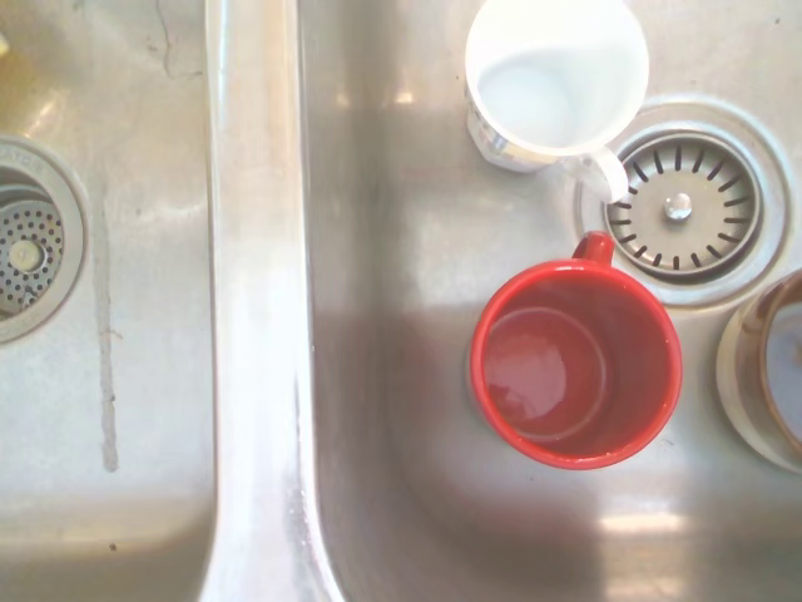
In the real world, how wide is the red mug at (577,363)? 9 cm
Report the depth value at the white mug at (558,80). 41 cm
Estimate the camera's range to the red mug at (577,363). 42 cm
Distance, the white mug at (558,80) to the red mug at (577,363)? 15 cm
